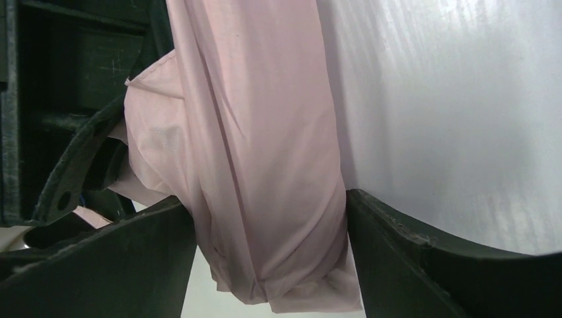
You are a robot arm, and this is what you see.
Input: I need the distance between the fingertips and the pink fabric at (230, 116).
[A] 6.1 centimeters [B] 4.2 centimeters [C] 2.9 centimeters
Output: [A] 6.1 centimeters
